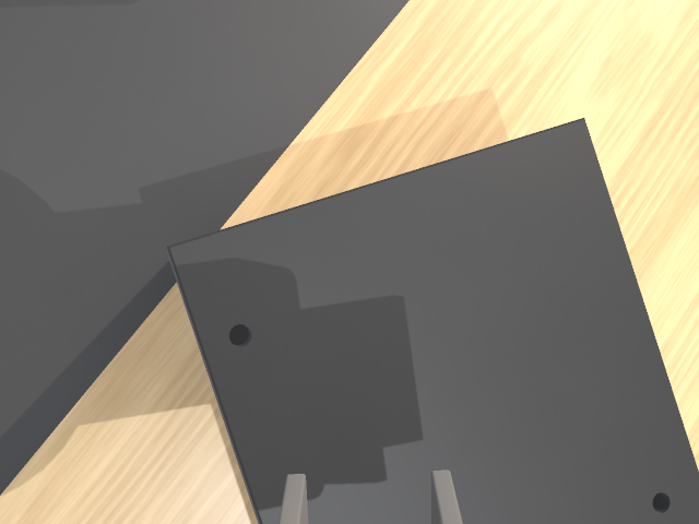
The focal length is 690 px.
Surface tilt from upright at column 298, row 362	90 degrees
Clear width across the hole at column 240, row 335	0.5 cm
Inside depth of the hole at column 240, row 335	0.6 cm
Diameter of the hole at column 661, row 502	0.5 cm
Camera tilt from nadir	14 degrees
